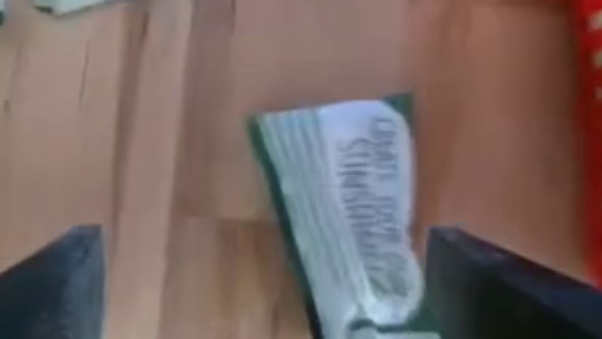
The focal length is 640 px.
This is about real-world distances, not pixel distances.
Query: Distance from point (332, 63) to point (346, 175)? Roughly is fine.
Result: About 0.02m apart.
Query: Does point (359, 163) fall at a range of less than 0.3m from the camera? Yes or no?
Result: yes
Query: Give me the range from the camera to point (332, 63). Roughly is fine.
Result: It's about 0.13m away.
